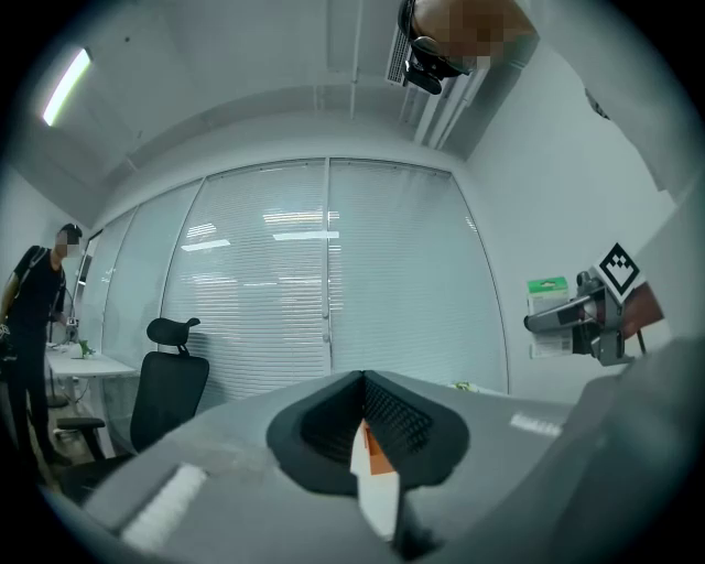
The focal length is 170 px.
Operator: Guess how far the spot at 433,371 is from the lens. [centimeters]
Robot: about 73.3 centimeters
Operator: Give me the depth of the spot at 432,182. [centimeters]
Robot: about 109.2 centimeters
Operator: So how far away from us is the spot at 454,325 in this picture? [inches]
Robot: about 31.7 inches
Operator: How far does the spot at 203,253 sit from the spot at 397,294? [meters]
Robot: about 1.148 meters
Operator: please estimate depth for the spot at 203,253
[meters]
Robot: about 0.788 meters
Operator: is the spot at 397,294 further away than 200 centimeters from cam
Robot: no
